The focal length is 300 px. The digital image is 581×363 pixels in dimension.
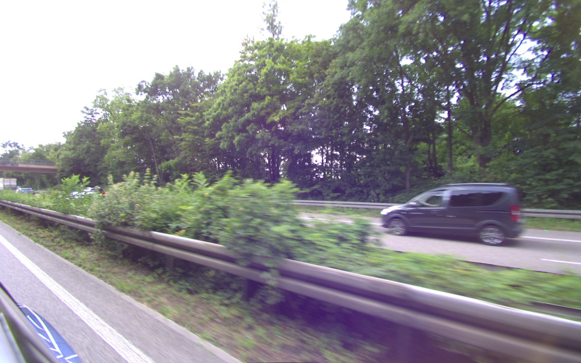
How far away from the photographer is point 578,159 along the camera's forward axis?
13.7 meters

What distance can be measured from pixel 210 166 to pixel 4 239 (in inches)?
984

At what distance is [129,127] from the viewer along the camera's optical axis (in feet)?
121

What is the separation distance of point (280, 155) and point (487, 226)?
19.3 meters

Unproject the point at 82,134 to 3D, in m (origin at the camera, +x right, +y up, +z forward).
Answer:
(-39.05, 8.59, 57.80)

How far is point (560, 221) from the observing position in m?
7.86

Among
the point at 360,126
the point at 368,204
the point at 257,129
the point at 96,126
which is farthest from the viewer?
the point at 96,126

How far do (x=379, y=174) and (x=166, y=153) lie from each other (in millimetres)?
36104

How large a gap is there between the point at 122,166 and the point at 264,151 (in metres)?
39.0

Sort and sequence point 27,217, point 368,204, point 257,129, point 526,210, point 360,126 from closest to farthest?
1. point 526,210
2. point 27,217
3. point 368,204
4. point 360,126
5. point 257,129

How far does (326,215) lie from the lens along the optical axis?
3.84m

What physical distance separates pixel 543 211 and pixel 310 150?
14.9 m

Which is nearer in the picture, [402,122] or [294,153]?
[402,122]

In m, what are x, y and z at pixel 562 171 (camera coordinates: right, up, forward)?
(12.76, 0.40, 13.91)

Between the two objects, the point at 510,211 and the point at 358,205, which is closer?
the point at 510,211

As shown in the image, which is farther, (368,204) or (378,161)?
(378,161)

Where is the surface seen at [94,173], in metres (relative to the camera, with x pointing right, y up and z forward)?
(-36.64, 1.31, 57.74)

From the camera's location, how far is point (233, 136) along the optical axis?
26910 mm

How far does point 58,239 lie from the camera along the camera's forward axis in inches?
340

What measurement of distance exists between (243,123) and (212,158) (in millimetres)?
8964

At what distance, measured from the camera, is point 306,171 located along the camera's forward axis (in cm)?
2382

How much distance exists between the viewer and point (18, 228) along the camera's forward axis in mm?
10696

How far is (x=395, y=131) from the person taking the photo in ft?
71.2
